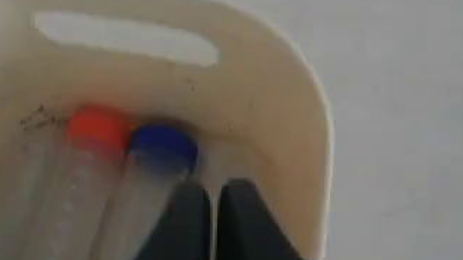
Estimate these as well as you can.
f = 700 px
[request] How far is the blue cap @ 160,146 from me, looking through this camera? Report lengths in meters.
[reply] It's roughly 0.344 meters from the lens.
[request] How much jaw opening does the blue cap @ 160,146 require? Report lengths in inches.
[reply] Maybe 1.4 inches.
